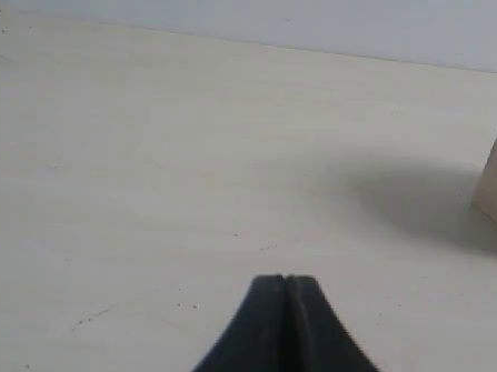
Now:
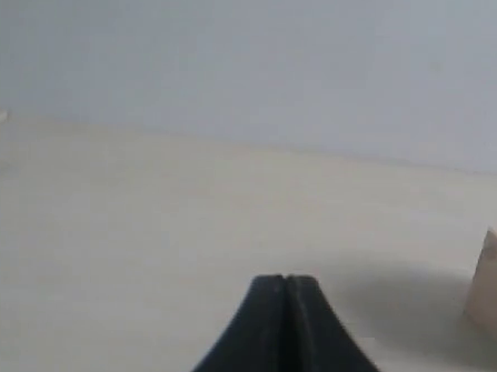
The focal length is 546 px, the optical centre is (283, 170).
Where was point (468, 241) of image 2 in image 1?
[480, 135]
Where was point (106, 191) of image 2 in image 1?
[106, 87]
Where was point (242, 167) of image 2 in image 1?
[247, 62]
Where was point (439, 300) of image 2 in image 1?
[449, 191]
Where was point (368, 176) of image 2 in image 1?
[378, 71]
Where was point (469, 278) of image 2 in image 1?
[479, 169]
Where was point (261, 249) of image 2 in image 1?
[268, 143]
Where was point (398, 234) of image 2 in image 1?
[408, 129]
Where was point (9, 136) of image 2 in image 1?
[2, 31]
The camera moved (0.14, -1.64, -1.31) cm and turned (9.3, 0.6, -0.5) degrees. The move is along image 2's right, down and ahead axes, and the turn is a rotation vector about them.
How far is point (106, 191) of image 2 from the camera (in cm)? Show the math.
Same point in image 1: (106, 87)
Lens distortion: small
Without the rotation = (106, 87) rotated by (-9.3, -0.6, 0.5) degrees = (102, 175)
Shift in y = 175 - 191 = -16 px
Pixels from centre = 175 - 170 = 5 px
Depth = (focal length * move down - pixels from centre * move ahead) / shift = (546 * (-1.64) - 5 * (-1.31)) / (-16) = (-895.44 - (-6.55)) / (-16) = -888.89 / (-16) = 55.6 cm
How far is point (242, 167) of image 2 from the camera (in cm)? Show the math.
Same point in image 1: (247, 62)
Lens distortion: small
Without the rotation = (247, 62) rotated by (-9.3, -0.6, 0.5) degrees = (243, 152)
Shift in y = 152 - 167 = -15 px
Pixels from centre = 152 - 170 = -18 px
Depth = (focal length * move down - pixels from centre * move ahead) / shift = (546 * (-1.64) - (-18) * (-1.31)) / (-15) = (-895.44 - 23.58) / (-15) = -919.02 / (-15) = 61.3 cm
